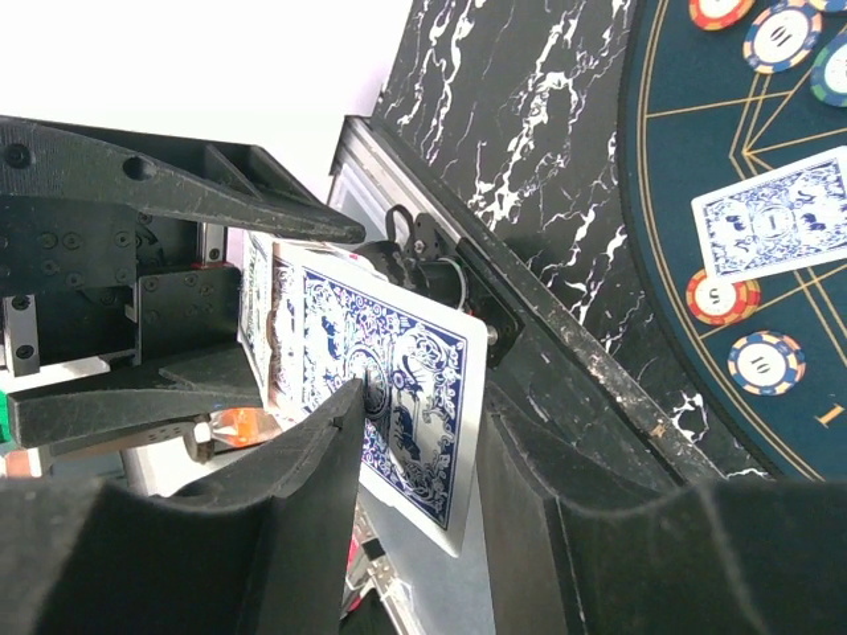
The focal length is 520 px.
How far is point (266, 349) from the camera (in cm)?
19.3
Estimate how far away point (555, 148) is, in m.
0.460
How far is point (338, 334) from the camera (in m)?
0.158
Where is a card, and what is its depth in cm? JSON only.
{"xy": [777, 221], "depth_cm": 32.2}
